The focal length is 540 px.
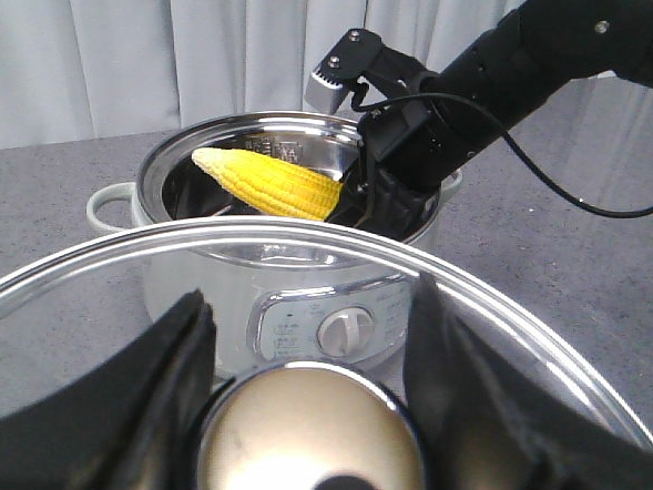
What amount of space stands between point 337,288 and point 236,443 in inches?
10.02

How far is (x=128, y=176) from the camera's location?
66.1 cm

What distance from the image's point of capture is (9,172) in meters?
0.650

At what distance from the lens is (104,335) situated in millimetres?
459

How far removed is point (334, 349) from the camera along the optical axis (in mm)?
367

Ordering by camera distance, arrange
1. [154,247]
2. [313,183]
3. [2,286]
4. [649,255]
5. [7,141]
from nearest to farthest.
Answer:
[2,286] → [154,247] → [313,183] → [649,255] → [7,141]

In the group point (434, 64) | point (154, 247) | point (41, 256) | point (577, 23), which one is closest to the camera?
point (154, 247)

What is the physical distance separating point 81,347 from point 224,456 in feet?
1.317

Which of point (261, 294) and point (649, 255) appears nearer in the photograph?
point (261, 294)

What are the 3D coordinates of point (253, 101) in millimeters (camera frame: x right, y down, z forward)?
(-109, -214, 799)

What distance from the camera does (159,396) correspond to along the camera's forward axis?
0.279ft

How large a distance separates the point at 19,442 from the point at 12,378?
1.356 ft

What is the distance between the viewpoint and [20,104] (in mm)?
671

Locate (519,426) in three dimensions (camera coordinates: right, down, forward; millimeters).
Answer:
(26, 24, 75)

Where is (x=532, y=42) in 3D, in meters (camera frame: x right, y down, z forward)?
(0.108, -0.106, 0.281)

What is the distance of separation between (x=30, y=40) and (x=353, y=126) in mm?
413

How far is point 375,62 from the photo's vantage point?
1.098ft

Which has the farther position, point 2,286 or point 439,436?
point 2,286

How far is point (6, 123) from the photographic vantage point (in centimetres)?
67.8

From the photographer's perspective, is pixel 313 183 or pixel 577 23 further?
pixel 313 183

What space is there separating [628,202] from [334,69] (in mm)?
527

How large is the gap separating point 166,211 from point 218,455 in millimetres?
333

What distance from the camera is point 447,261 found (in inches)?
22.46
